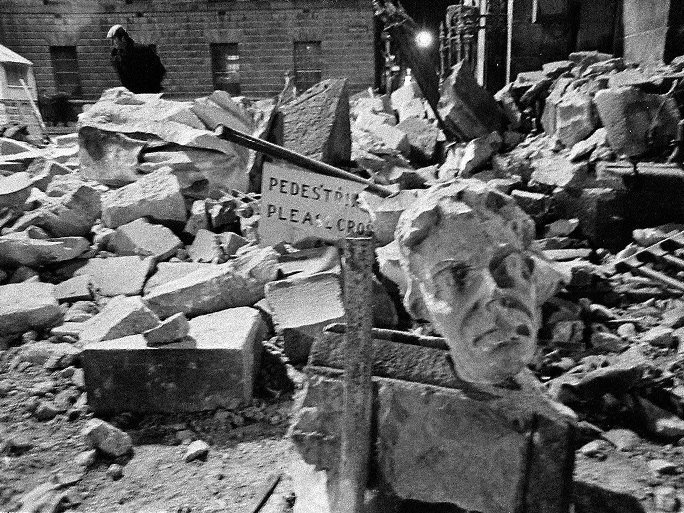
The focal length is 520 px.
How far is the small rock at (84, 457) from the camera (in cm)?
241.8
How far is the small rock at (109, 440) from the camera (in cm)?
247.5
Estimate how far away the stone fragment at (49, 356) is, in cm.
314.5
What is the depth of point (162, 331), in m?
2.699
